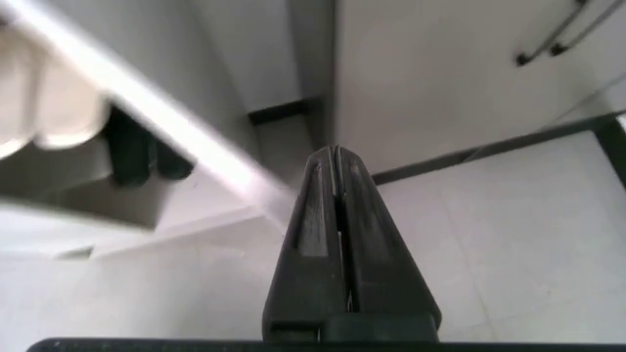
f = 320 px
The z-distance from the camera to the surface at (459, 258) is ninety-four centimetres.
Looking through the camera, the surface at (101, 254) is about ninety-nine centimetres away.
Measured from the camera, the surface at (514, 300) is ninety-one centimetres away.
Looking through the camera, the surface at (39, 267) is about ninety-nine centimetres away.
